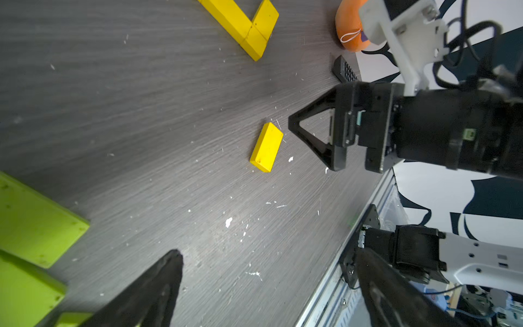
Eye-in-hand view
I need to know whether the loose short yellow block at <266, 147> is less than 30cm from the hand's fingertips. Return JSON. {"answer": true}
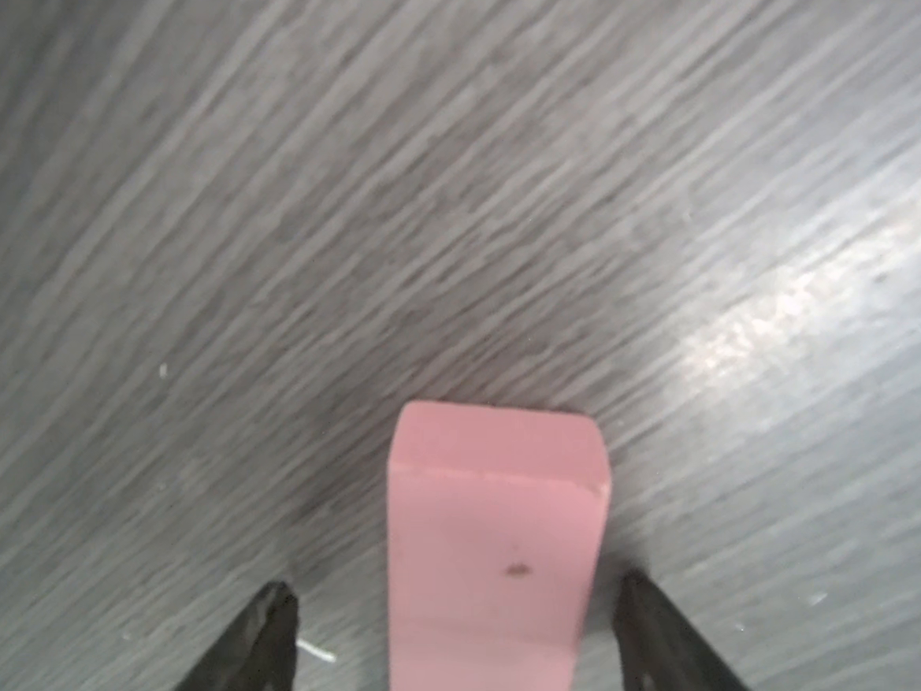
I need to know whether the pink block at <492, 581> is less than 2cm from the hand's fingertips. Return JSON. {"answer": false}
